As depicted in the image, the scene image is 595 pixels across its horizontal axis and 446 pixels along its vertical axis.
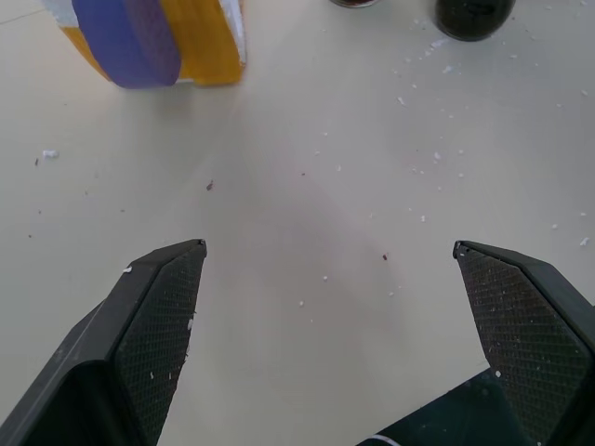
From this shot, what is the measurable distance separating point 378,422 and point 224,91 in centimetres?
23.2

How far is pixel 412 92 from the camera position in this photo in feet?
0.84

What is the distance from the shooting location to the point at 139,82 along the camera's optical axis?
0.21 metres

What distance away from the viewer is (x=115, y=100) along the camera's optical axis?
265 mm

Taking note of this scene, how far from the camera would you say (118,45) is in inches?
7.10

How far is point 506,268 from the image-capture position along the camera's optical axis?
8.0cm

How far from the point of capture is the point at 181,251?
89 mm

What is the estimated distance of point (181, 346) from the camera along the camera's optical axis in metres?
0.08

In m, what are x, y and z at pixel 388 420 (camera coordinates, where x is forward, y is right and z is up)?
(0.186, 0.046, -0.101)

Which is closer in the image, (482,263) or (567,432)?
(567,432)

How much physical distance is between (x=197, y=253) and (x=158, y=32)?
0.551 feet

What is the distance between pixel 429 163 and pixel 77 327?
0.22 meters

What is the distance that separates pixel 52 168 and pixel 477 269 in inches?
10.70

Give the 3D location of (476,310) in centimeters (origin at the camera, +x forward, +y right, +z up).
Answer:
(9.2, 4.5, -2.2)

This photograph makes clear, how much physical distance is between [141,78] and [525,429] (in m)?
0.23

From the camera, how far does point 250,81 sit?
0.27m

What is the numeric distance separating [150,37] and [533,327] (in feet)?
0.70

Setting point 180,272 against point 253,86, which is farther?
point 253,86

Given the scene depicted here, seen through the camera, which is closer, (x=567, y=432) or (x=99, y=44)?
(x=567, y=432)

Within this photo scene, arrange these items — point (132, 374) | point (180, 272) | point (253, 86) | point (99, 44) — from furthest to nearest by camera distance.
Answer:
point (253, 86) → point (99, 44) → point (180, 272) → point (132, 374)

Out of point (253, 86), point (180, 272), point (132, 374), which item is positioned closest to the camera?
point (132, 374)

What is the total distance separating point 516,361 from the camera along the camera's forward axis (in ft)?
0.24

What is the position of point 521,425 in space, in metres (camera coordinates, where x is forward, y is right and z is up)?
(0.072, 0.044, -0.040)
